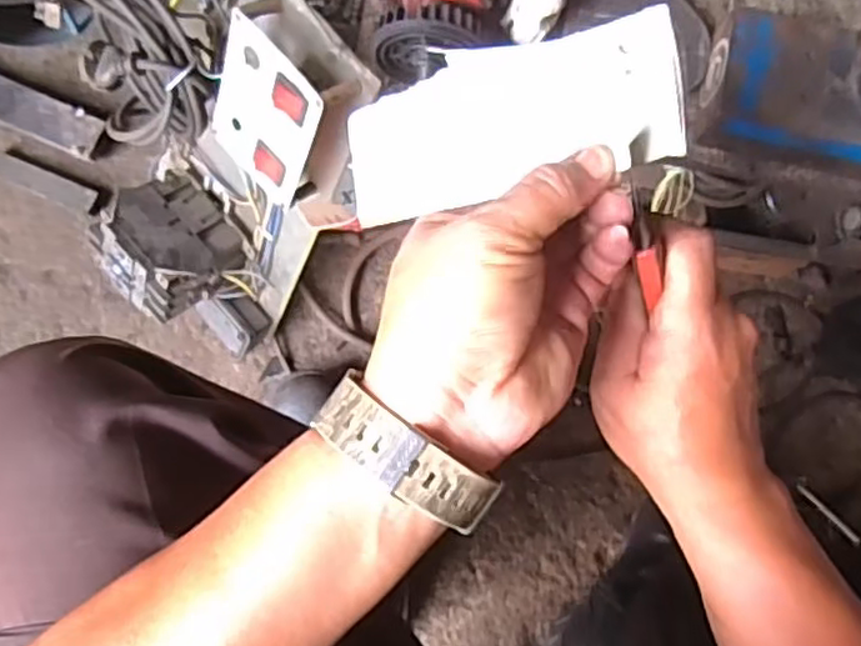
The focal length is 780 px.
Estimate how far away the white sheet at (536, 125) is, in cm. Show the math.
Edge pixels: (349, 154), (683, 79)
True span ≈ 14.0 cm
Span in pixels = √((683 - 349)² + (154 - 79)²) = 342 px
Depth = focal length · true span / span in pixels = 780 · 14.0 / 342 = 31.9 cm
